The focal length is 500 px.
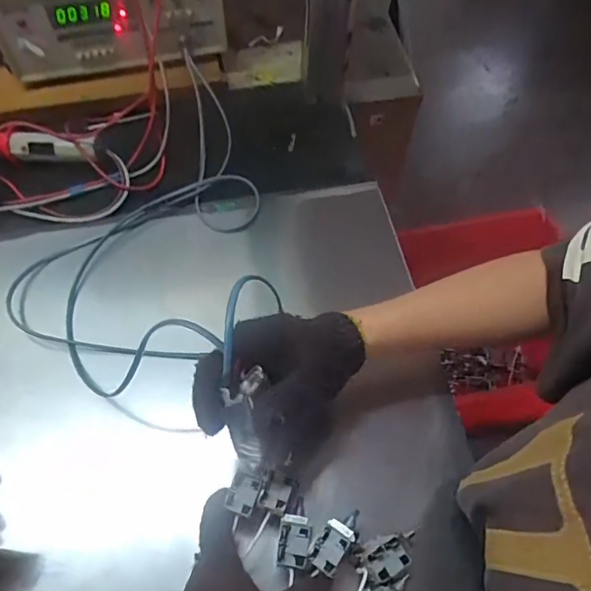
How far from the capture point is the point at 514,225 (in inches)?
48.26

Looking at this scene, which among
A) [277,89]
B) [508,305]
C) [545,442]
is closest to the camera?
[545,442]

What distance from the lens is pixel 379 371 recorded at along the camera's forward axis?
51.3 cm

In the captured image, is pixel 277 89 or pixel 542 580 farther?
pixel 277 89

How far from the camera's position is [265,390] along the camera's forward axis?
326 millimetres

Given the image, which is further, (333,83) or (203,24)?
(333,83)

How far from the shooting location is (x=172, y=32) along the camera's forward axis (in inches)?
26.12

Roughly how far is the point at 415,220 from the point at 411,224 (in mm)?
15

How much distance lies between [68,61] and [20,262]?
28.7 centimetres

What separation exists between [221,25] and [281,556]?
649mm

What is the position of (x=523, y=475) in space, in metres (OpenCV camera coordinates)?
(0.147, 0.116, 0.321)

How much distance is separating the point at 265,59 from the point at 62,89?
0.980 feet

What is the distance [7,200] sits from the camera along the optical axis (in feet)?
2.006

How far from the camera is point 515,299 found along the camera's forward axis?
16.66 inches

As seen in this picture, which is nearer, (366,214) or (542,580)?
(542,580)

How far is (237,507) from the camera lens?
1.254 ft

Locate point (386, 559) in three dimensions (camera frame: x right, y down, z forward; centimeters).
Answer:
(6.8, 19.8, 36.2)

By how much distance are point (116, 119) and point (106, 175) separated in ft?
0.488

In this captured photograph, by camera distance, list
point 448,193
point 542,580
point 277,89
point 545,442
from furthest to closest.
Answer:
point 448,193 > point 277,89 > point 545,442 > point 542,580

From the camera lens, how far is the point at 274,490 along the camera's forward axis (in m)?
0.384

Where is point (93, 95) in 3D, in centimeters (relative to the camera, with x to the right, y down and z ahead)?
(-28.3, -27.7, 71.9)

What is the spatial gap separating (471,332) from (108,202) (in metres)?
0.439

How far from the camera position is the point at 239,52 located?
79.5 centimetres
